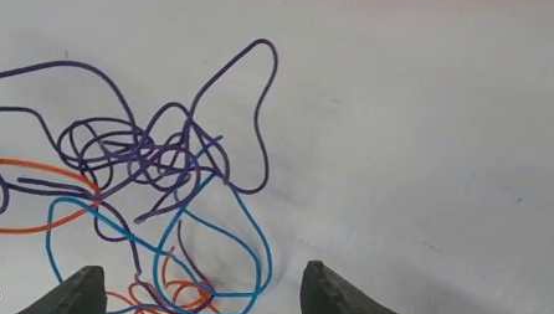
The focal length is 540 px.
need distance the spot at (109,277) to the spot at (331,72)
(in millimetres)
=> I'd say 174 millimetres.
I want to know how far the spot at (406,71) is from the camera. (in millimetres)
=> About 265 millimetres from the camera.
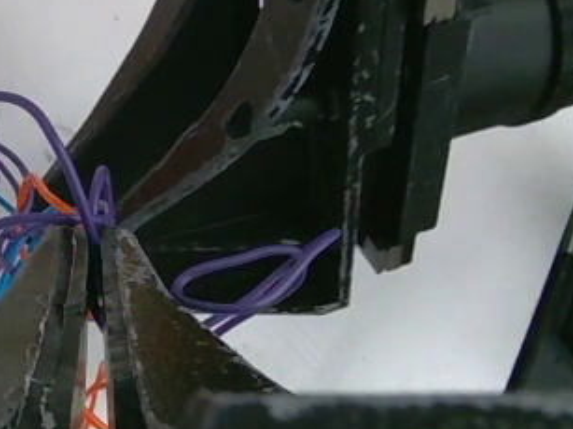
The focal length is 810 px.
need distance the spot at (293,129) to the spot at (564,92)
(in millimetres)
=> I'd say 68 millimetres.
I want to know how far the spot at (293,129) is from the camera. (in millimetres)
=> About 194 millimetres from the camera.
